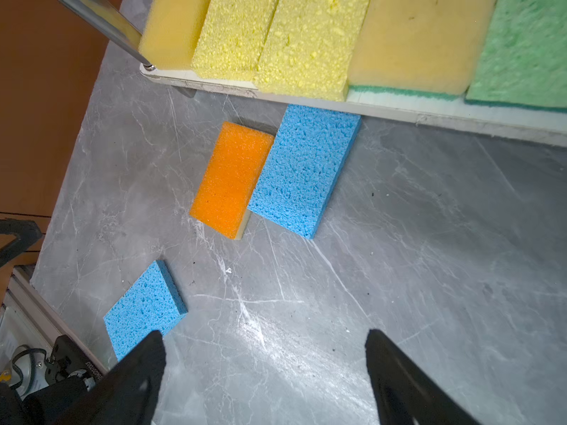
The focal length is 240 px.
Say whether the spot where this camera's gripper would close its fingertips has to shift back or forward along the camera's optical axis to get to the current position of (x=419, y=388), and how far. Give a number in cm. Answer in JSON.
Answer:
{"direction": "back", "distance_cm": 2.7}

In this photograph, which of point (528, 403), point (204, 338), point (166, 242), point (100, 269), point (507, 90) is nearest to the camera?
point (507, 90)

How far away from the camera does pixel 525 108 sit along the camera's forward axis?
0.147 m

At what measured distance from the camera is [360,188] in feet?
0.776

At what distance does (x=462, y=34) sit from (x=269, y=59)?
12.7cm

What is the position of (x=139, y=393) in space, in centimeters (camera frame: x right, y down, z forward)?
(-4.7, 5.5, 7.6)

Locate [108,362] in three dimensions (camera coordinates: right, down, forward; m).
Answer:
(-0.249, 0.199, 0.324)

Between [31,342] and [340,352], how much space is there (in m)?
0.532

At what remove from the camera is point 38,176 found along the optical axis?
1.407ft

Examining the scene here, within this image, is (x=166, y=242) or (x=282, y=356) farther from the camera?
(x=166, y=242)

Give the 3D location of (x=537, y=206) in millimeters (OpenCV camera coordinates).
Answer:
(188, -4, 193)

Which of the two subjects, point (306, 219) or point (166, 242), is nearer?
point (306, 219)

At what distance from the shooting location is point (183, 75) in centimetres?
24.7

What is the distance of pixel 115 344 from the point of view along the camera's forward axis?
30.4 centimetres

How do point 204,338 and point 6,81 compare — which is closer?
point 204,338

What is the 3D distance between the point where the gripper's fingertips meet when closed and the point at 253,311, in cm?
17.4

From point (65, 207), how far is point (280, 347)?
44.7 cm

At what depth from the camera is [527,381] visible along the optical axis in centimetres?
18.6

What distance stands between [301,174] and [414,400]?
19.2 centimetres

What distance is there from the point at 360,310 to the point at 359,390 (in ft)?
0.206

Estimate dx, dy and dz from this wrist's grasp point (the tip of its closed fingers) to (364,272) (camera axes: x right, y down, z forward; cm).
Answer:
(8.2, 0.3, 13.2)

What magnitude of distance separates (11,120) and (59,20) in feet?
0.613

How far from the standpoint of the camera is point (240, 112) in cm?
29.4

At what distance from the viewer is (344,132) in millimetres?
231

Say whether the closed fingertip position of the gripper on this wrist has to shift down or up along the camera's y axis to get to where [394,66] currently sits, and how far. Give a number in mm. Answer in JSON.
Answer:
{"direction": "up", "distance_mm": 134}

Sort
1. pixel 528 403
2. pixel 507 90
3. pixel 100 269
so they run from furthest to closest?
pixel 100 269, pixel 528 403, pixel 507 90

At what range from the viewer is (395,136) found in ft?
0.758
